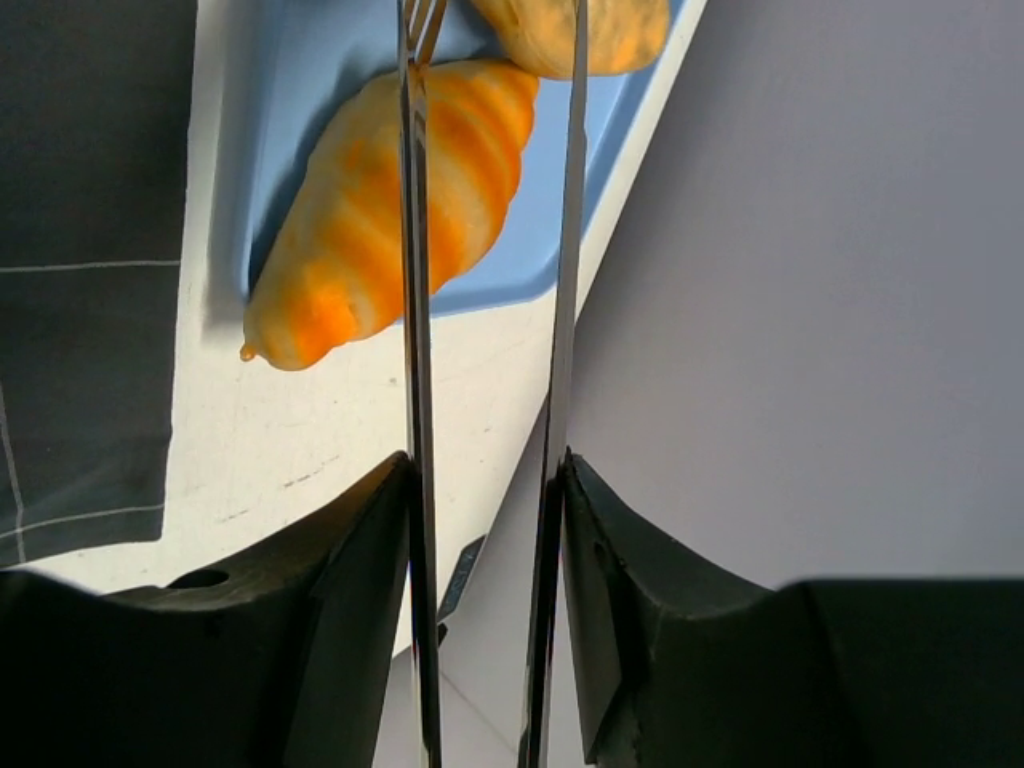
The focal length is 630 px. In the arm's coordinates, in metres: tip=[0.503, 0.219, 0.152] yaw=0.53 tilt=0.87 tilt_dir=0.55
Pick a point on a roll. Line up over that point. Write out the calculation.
Roll: pixel (568, 32)
Spot straight below the gripper: (187, 244)
Error right in the image ~ 0.139 m
Error up in the image ~ 0.038 m
Image right, in the arm's axes = (cos(yaw), sin(yaw)) = (cos(0.53), sin(0.53)) = (0.863, 0.506)
Image up, in the arm's axes = (-sin(yaw), cos(yaw)) = (-0.506, 0.863)
Move = error right * image right + error up * image up = 0.139 * (0.863, 0.506) + 0.038 * (-0.506, 0.863) = (0.101, 0.103) m
Target = tip + move = (0.503, 0.219) + (0.101, 0.103) = (0.604, 0.322) m
Distance to move = sqrt(0.101**2 + 0.103**2) = 0.144 m
Lined up to begin with (within 0.02 m)? 0.144 >= 0.02, so no
